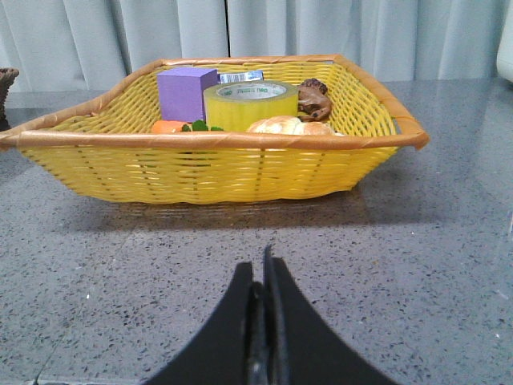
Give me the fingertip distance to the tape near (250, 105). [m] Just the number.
0.319
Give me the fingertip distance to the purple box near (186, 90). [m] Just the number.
0.415
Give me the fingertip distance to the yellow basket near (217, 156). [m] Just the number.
0.158
